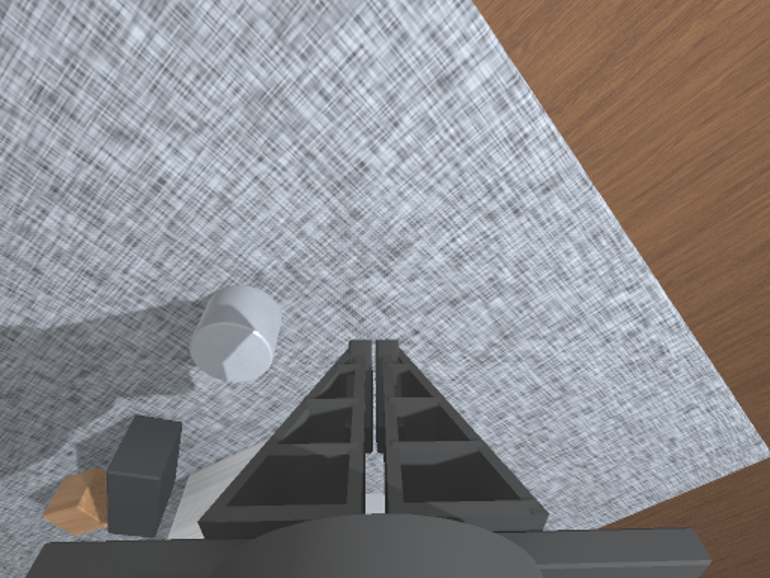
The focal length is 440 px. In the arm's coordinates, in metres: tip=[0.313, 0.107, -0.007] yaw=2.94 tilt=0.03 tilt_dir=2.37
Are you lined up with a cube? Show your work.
Cube: pixel (80, 503)
Spot straight below the gripper: (368, 225)
Offset right in the image ≈ -0.174 m
Offset up in the image ≈ -0.170 m
Image right, in the arm's axes = (cos(yaw), sin(yaw)) = (cos(2.94), sin(2.94)) = (-0.980, 0.200)
Image up, in the arm's axes = (-sin(yaw), cos(yaw)) = (-0.200, -0.980)
Move = offset right · image right + offset up · image up = -0.174 · (-0.980, 0.200) + (-0.170) · (-0.200, -0.980) = (0.205, 0.132) m
Target = tip + move = (0.313, 0.107) + (0.205, 0.132) = (0.518, 0.239) m
Distance to move = √(0.205² + 0.132²) = 0.244 m
Lined up (within 0.02 m)? 0.244 ≥ 0.02, so no
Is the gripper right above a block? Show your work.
Block: pixel (142, 476)
Spot straight below the gripper: (368, 225)
Offset right in the image ≈ -0.120 m
Offset up in the image ≈ -0.125 m
Image right, in the arm's axes = (cos(yaw), sin(yaw)) = (cos(2.94), sin(2.94)) = (-0.980, 0.200)
Image up, in the arm's axes = (-sin(yaw), cos(yaw)) = (-0.200, -0.980)
Move = offset right · image right + offset up · image up = -0.120 · (-0.980, 0.200) + (-0.125) · (-0.200, -0.980) = (0.143, 0.099) m
Target = tip + move = (0.313, 0.107) + (0.143, 0.099) = (0.456, 0.206) m
Distance to move = √(0.143² + 0.099²) = 0.174 m
Lined up (within 0.02 m)? 0.174 ≥ 0.02, so no
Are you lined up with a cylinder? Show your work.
Cylinder: pixel (236, 334)
Spot straight below the gripper: (368, 225)
Offset right in the image ≈ -0.058 m
Offset up in the image ≈ -0.036 m
Image right, in the arm's axes = (cos(yaw), sin(yaw)) = (cos(2.94), sin(2.94)) = (-0.980, 0.200)
Image up, in the arm's axes = (-sin(yaw), cos(yaw)) = (-0.200, -0.980)
Move = offset right · image right + offset up · image up = -0.058 · (-0.980, 0.200) + (-0.036) · (-0.200, -0.980) = (0.064, 0.024) m
Target = tip + move = (0.313, 0.107) + (0.064, 0.024) = (0.377, 0.131) m
Distance to move = √(0.064² + 0.024²) = 0.068 m
Lined up (within 0.02 m)? 0.068 ≥ 0.02, so no
